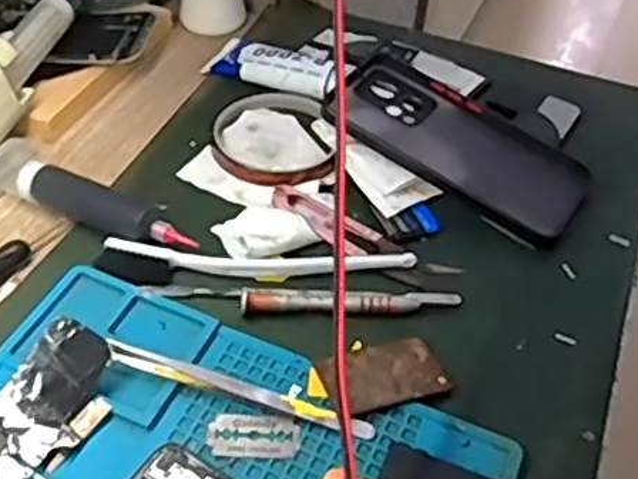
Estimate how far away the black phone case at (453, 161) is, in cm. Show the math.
Endpoints: (348, 79), (578, 213)
True span ≈ 16.5 cm
Span in the image = √((578 - 348)² + (213 - 79)²) = 266 px
Focal length ≈ 850 px
Distance = focal length · true span / span in the image = 850 · 16.5 / 266 = 52.7 cm
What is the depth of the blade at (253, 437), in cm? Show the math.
Endpoints: (206, 436), (301, 439)
True span ≈ 4.4 cm
Span in the image = √((301 - 206)² + (439 - 436)²) = 95 px
Distance = focal length · true span / span in the image = 850 · 4.4 / 95 = 39.4 cm
